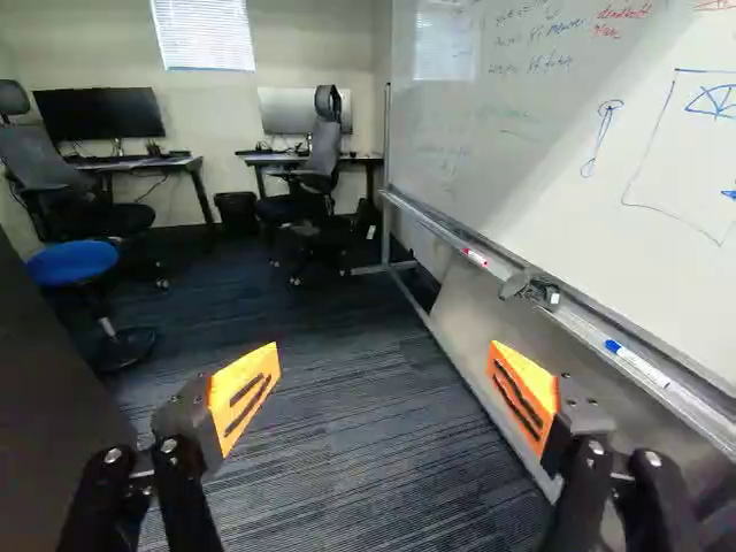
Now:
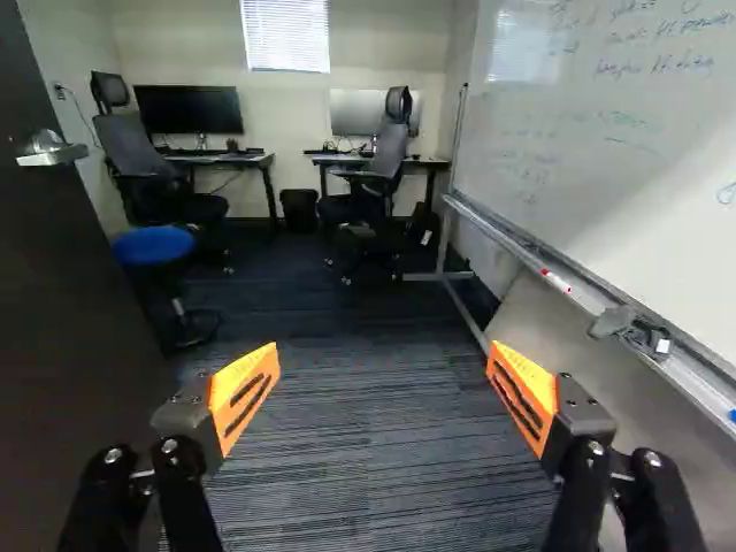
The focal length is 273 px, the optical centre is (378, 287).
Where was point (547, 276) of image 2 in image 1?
[469, 254]
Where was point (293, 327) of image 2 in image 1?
[241, 333]
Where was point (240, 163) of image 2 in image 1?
[165, 168]
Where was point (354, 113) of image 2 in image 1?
[286, 112]
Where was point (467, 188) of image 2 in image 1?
[401, 181]
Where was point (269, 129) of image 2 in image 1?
[194, 131]
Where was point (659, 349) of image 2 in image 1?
[552, 301]
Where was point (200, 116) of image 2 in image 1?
[113, 120]
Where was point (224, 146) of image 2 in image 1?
[144, 151]
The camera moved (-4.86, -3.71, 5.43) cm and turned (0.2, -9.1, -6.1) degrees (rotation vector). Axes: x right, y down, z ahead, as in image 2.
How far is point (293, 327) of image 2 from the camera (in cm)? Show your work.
Match in image 1: (241, 333)
Lens distortion: small
Without the rotation = (241, 333) rotated by (-0.2, 9.1, 6.1) degrees = (288, 319)
Parallax in y = 319 − 327 = -8 px, too small to triangulate
Estimated depth ≈ 158.7 cm
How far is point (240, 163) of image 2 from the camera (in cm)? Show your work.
Match in image 1: (165, 168)
Lens distortion: small
Without the rotation = (165, 168) rotated by (-0.2, 9.1, 6.1) degrees = (240, 163)
Parallax in x = 240 − 240 = 0 px, too small to triangulate
Estimated depth ≈ 225.0 cm
